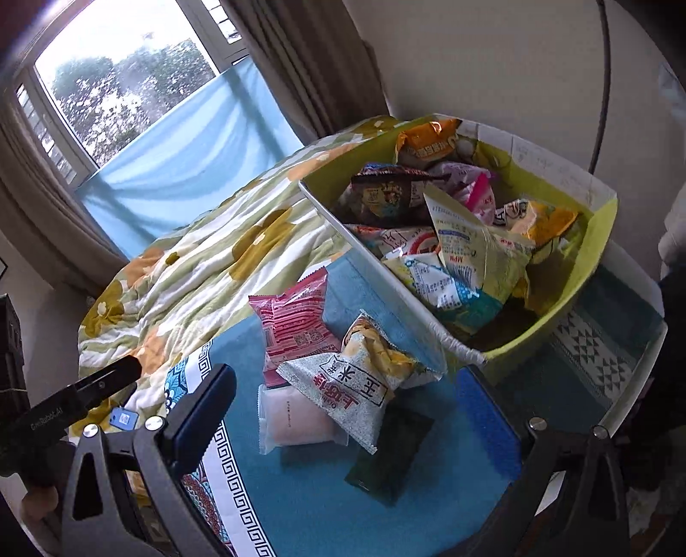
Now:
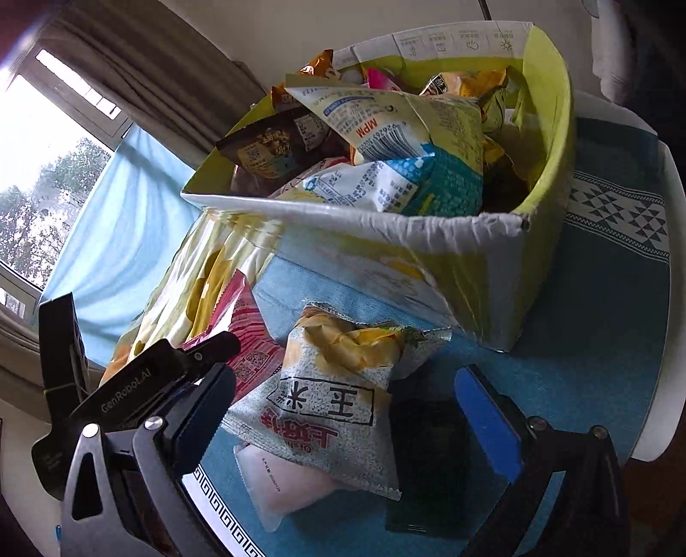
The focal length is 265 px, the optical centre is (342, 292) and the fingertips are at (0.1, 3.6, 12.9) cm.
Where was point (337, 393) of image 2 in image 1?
[369, 382]
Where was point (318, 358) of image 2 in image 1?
[366, 358]
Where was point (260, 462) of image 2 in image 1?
[283, 403]
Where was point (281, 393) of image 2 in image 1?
[331, 367]
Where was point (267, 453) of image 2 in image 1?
[303, 398]
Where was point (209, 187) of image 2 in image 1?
[321, 186]
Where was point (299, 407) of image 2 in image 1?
[345, 380]
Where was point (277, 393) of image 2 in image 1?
[328, 366]
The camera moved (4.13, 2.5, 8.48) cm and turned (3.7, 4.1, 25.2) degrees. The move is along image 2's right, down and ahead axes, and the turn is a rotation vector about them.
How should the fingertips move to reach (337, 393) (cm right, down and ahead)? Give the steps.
Same point in image 1: (369, 382)
Lens distortion: small
With the camera's turn undone = (369, 382) rotated by (-3.7, -4.1, -25.2) degrees = (391, 384)
Shift in x = 391 − 337 = 54 px
Pixels from centre = 391 − 342 = 49 px
Depth = (focal length × move right − pixels from centre × move ahead) ÷ shift = (265 × 4.13 − 49 × 8.48) ÷ 54 = (1094.45 − 415.52) ÷ 54 = 678.93 ÷ 54 = 12.6 cm
Right of the camera ≈ -0.2 cm
Down from the camera ≈ 5.0 cm
From the fingertips = (right, down, depth) − fingertips = (-0.2, 5.0, 12.6) − (0.1, 3.6, 12.9) = (-0.3, 1.4, -0.3) cm
Between the fingers? maybe
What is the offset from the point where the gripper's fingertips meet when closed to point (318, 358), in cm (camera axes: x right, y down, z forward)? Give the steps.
Same point in image 1: (366, 358)
Lens distortion: small
With the camera's turn undone = (366, 358) rotated by (-3.7, -4.1, -25.2) degrees = (378, 363)
Shift in x = 378 − 318 = 60 px
Pixels from centre = 378 − 342 = 36 px
Depth = (focal length × move right − pixels from centre × move ahead) ÷ shift = (265 × 4.13 − 36 × 8.48) ÷ 60 = (1094.45 − 305.28) ÷ 60 = 789.17 ÷ 60 = 13.2 cm
Right of the camera = (x − centre x) × depth ÷ focal length = (318 − 342) × 13.2 ÷ 265 = -1.2 cm
Down from the camera = (y − centre y) × depth ÷ focal length = (358 − 292) × 13.2 ÷ 265 = 3.3 cm
From the fingertips = (right, down, depth) − fingertips = (-1.2, 3.3, 13.2) − (0.1, 3.6, 12.9) = (-1.3, -0.3, 0.3) cm
Between the fingers? yes
